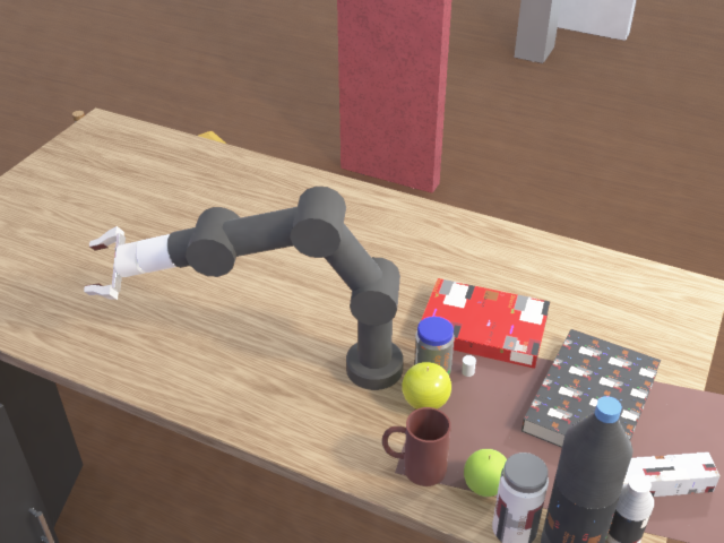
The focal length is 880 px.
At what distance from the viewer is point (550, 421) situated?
143.0 cm

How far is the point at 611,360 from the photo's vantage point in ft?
5.030

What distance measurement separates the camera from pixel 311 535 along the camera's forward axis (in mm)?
2156

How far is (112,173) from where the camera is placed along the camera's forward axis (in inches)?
79.94

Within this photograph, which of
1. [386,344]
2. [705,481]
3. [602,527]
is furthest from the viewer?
[386,344]

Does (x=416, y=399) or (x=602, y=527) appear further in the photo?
(x=416, y=399)

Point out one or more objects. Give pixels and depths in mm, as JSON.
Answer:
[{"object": "book", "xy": [585, 382], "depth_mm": 1493}, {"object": "jar", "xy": [520, 498], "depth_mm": 1209}]

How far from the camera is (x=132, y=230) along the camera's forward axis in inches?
73.61

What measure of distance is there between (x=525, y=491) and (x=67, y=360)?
85.6cm

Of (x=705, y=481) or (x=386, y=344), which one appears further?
(x=386, y=344)

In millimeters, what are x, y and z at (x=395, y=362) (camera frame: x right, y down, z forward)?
(58, 158, 1528)

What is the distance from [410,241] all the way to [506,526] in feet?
2.378

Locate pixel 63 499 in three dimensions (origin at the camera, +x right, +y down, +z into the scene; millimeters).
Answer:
(-750, 574, 2214)

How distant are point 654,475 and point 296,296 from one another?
2.393 feet

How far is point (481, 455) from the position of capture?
1.339 meters

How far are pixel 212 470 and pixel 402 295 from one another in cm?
89.4

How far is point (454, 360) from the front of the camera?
62.14 inches

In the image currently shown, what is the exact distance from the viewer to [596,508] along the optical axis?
1.162 metres
